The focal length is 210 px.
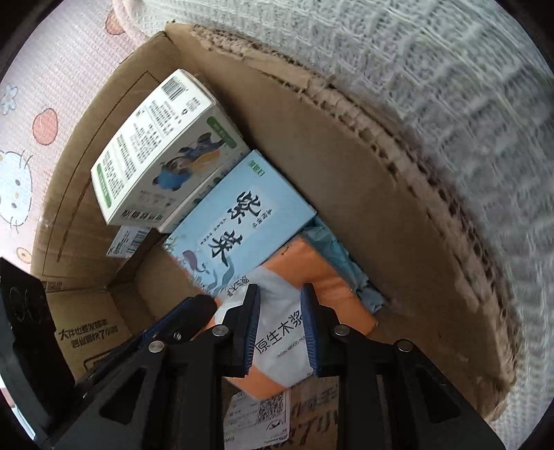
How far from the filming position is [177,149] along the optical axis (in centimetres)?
9.3

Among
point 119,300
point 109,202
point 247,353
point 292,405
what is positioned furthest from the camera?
point 119,300

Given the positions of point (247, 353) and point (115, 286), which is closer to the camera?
point (247, 353)

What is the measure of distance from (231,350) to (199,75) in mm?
142

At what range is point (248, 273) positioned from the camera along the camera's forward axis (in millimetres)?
135

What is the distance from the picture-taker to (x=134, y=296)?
26.0cm

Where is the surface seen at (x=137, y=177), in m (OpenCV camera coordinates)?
(-0.070, -0.027, 0.089)

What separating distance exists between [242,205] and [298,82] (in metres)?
0.096

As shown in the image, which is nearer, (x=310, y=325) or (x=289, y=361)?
(x=310, y=325)

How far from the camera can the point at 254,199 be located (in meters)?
0.138

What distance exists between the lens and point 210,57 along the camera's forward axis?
0.068m

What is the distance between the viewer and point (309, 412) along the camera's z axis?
10.0cm

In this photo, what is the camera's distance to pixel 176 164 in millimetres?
101

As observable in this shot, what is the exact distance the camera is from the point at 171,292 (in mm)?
258

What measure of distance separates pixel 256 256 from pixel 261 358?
7.1cm

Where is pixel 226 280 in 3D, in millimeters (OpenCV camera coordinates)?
(-35, 34, 142)

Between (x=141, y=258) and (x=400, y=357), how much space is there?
0.300 meters

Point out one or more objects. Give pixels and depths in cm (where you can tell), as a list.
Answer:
- white waffle-knit cushion (450, 104)
- open cardboard box (346, 180): 7.1 cm
- light blue packet (339, 256): 15.2 cm
- pink cartoon mat (35, 104)
